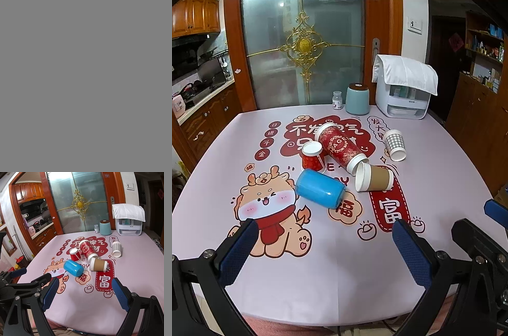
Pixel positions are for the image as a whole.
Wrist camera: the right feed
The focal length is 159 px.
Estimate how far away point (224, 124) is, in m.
1.628
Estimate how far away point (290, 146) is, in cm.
54.1
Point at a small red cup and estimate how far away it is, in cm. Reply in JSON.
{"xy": [312, 156], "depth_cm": 40.1}
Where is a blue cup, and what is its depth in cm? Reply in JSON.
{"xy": [319, 189], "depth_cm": 34.7}
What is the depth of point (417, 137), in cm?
57.8
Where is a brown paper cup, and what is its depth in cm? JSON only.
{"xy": [373, 177], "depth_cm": 35.9}
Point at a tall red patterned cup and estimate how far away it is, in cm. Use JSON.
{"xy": [341, 148], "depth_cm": 42.1}
